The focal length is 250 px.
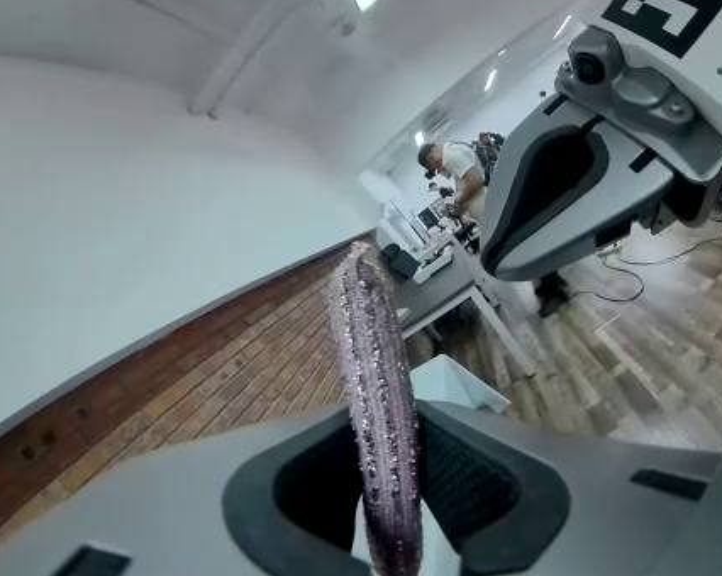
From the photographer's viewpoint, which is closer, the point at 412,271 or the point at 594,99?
the point at 594,99

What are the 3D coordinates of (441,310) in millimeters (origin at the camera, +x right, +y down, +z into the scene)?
(449, 131, 1385)

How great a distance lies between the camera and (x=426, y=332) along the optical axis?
2.72 metres

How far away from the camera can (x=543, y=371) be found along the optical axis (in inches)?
51.94

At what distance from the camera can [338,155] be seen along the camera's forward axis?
307.2cm

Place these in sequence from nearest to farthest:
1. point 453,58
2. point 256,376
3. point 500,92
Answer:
1. point 256,376
2. point 453,58
3. point 500,92

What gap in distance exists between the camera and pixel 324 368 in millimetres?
1288

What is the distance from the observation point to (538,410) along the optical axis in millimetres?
1132

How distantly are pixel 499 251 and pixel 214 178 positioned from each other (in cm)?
156.7

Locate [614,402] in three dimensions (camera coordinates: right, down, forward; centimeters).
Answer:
(115.7, 55.7, 81.1)

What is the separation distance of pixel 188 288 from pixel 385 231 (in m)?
2.70

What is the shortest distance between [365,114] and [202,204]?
2.51 metres

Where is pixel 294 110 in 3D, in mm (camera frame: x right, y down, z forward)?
(-865, -2160, 2737)

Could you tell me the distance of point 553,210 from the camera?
105mm

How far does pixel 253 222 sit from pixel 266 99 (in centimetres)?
199.1

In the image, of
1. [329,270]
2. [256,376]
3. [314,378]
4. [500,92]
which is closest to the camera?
[256,376]

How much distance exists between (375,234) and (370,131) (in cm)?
131.6

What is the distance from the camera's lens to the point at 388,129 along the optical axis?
9.226 feet

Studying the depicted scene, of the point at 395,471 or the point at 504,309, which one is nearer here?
the point at 395,471

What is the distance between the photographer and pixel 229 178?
1389 millimetres

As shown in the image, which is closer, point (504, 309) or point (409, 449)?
point (409, 449)

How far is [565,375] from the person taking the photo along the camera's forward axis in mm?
1169

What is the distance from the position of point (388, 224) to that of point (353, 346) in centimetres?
346.1
